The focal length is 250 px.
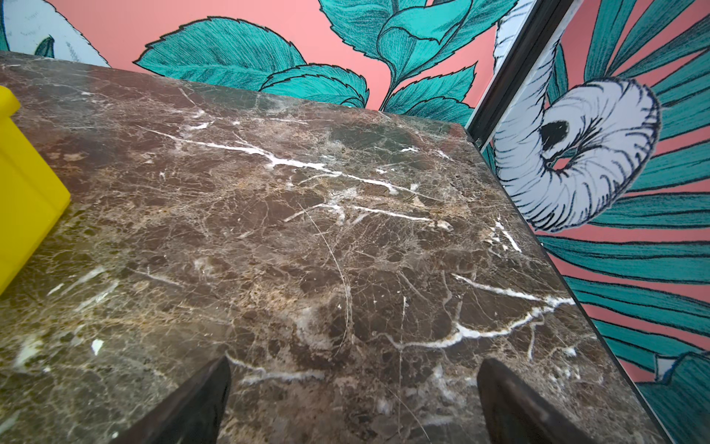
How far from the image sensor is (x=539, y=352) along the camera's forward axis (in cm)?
18.9

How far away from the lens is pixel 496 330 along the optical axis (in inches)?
7.59

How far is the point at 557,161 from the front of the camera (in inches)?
12.81

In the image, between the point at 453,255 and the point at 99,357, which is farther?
the point at 453,255

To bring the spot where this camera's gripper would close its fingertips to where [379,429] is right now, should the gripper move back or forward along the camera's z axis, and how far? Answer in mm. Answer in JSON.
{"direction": "forward", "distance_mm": 47}

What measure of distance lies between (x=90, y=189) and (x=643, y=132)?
50.5 cm

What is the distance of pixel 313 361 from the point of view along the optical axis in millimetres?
156

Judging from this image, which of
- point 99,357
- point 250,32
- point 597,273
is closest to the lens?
point 99,357

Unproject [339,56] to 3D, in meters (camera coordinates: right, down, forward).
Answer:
(-0.017, -0.233, 0.359)

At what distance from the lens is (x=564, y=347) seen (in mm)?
195

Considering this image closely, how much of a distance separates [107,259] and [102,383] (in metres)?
0.08

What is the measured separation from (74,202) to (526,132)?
1.721 ft

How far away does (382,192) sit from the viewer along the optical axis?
0.874 feet

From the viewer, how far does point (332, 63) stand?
0.36 meters

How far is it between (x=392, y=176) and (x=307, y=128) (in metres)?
0.12

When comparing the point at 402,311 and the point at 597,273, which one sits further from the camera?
the point at 597,273

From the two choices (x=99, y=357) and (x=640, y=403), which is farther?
(x=640, y=403)

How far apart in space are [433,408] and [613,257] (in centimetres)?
26.1

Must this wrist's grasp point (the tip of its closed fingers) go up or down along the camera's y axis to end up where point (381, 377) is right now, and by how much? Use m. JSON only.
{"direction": "down", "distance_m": 0.037}

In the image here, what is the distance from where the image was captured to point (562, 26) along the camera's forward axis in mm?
335

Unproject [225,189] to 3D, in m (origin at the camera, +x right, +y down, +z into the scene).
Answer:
(-0.115, -0.034, 0.228)

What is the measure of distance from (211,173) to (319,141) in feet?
0.41

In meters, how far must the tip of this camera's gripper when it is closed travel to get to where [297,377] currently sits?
0.07

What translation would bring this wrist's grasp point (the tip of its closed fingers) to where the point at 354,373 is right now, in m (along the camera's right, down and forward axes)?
(0.003, 0.034, 0.062)

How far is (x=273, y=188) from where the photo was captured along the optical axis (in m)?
0.24

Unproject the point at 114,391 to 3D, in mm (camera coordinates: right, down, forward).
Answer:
(-123, 79, 130)

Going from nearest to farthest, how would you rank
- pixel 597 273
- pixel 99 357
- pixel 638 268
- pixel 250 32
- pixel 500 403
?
pixel 500 403 < pixel 99 357 < pixel 638 268 < pixel 597 273 < pixel 250 32
